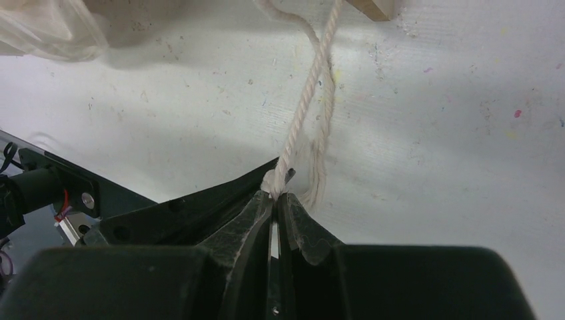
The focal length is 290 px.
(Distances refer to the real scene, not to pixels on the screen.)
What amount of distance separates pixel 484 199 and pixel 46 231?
0.708 m

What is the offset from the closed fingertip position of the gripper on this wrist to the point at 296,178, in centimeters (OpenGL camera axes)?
(1.9, -0.1, -15.0)

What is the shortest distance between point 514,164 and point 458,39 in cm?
10.2

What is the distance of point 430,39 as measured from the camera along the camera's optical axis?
8.42 inches

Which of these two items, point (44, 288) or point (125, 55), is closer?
point (44, 288)

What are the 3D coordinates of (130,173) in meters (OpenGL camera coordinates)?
(-0.215, -0.019, -0.413)

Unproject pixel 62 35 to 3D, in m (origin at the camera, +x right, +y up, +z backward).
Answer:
(-0.162, 0.092, -0.212)

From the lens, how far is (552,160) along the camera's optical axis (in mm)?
204

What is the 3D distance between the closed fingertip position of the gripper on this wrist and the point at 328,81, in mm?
144

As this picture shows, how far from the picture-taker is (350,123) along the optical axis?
25.8 cm

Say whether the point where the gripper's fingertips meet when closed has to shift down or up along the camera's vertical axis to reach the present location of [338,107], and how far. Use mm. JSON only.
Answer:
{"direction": "up", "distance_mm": 65}

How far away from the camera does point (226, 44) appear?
28.7 cm

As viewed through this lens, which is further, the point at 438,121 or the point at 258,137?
the point at 258,137

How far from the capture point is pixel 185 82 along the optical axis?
323 mm

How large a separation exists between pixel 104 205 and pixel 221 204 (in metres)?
0.391

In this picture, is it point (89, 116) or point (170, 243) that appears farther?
point (89, 116)

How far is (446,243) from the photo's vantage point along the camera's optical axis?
253 millimetres

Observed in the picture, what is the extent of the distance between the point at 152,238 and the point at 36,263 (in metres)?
0.123

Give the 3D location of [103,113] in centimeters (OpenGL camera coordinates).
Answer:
(-24.6, 6.5, -39.9)

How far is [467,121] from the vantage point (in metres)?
0.220

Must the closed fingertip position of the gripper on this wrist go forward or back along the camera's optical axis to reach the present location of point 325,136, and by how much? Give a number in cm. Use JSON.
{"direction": "forward", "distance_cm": 12.3}

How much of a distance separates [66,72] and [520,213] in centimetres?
55.0

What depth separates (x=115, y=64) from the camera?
360 mm

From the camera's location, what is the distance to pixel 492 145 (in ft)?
0.712

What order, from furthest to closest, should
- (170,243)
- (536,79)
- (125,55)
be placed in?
(125,55)
(536,79)
(170,243)

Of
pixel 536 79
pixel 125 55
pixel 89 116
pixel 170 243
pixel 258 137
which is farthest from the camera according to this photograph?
pixel 89 116

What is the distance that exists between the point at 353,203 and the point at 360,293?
0.259 metres
